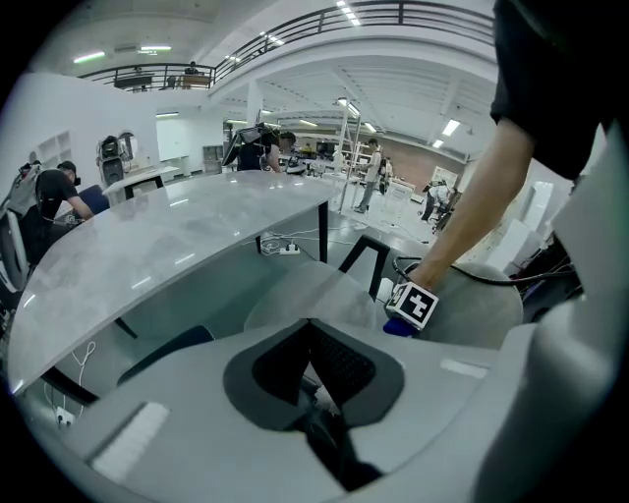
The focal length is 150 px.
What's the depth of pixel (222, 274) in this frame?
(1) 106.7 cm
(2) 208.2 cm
1
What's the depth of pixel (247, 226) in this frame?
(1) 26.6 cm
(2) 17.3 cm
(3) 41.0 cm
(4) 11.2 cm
1
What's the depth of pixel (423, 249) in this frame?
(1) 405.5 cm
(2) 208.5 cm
2
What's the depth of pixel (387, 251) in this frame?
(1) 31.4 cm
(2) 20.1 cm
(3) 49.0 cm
3
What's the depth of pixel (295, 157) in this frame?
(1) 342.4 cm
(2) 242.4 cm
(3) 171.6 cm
2
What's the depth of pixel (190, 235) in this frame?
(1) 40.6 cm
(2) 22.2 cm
2
